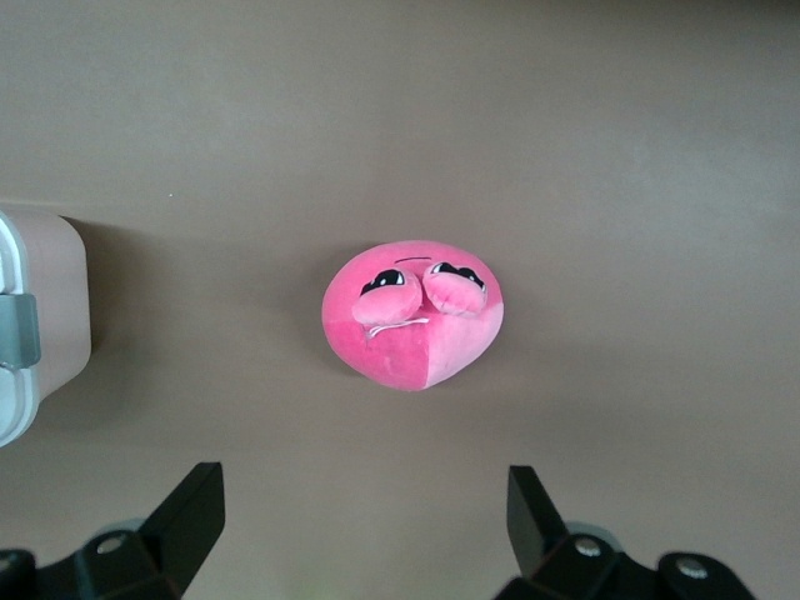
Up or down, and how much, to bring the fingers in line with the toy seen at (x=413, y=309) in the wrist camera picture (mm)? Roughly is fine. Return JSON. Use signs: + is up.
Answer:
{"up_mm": 27}
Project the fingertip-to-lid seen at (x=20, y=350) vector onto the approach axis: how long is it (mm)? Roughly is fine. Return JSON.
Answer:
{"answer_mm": 252}
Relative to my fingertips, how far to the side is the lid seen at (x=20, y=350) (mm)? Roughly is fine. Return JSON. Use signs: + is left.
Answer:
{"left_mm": 317}
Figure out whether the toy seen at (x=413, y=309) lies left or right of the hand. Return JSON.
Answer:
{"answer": "right"}
